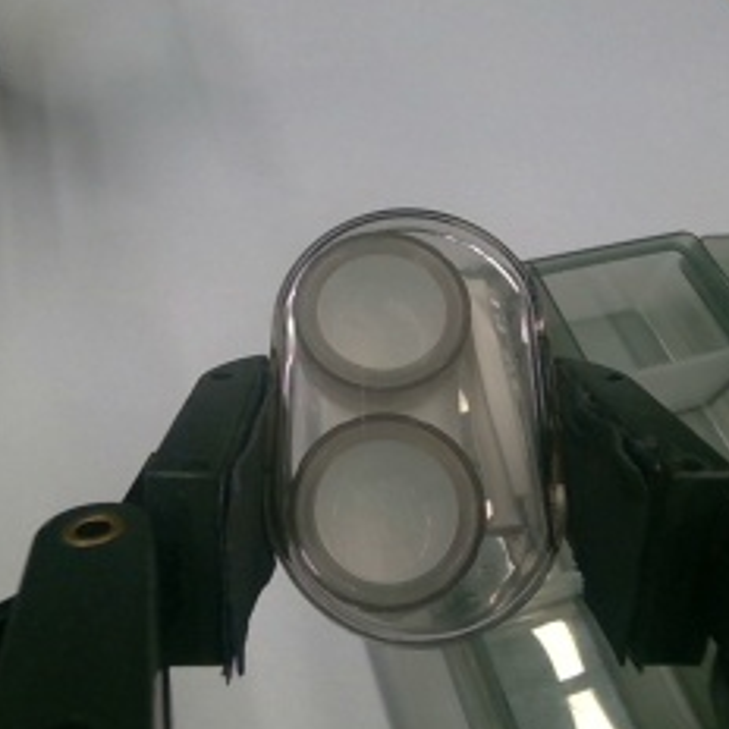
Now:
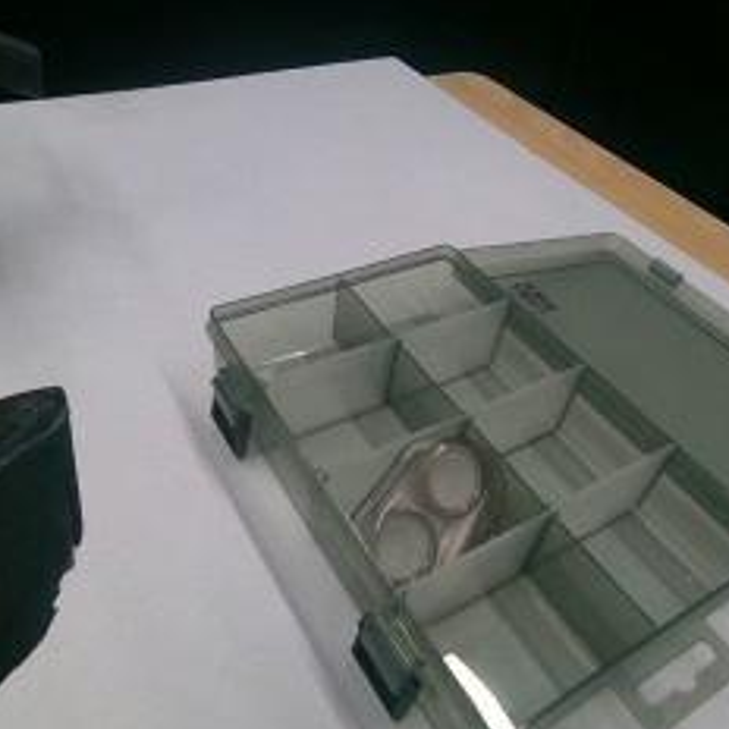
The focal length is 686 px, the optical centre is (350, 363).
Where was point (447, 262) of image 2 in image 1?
[679, 253]
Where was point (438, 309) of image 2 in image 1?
[644, 307]
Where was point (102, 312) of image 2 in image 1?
[209, 240]
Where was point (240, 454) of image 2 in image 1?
hidden
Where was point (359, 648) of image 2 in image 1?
out of view
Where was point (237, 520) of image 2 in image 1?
hidden
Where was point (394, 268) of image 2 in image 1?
[604, 255]
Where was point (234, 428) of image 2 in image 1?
hidden
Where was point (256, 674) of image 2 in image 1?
out of view
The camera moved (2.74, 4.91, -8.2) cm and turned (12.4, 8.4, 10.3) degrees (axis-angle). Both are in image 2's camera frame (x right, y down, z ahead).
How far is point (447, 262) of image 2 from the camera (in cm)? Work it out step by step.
Same point in image 1: (679, 253)
Lens distortion: small
Without the rotation = (679, 253) rotated by (-12.4, -8.4, -10.3) degrees = (548, 360)
Disparity in x = 548 − 447 = 101 px
Pixels from centre = 548 − 350 = 198 px
Depth = (focal length × move right − pixels from centre × move ahead) / disparity = (686 × 2.74 − 198 × (-8.2)) / 101 = (1879.64 − (-1623.6)) / 101 = 3503.24 / 101 = 34.7 cm
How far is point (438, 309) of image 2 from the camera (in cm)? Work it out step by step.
Same point in image 1: (644, 307)
Lens distortion: small
Without the rotation = (644, 307) rotated by (-12.4, -8.4, -10.3) degrees = (530, 414)
Disparity in y = 414 − 309 = 105 px
Pixels from centre = 414 − 363 = 51 px
Depth = (focal length × move down − pixels from centre × move ahead) / disparity = (686 × 4.91 − 51 × (-8.2)) / 105 = (3368.26 − (-418.2)) / 105 = 3786.46 / 105 = 36.1 cm
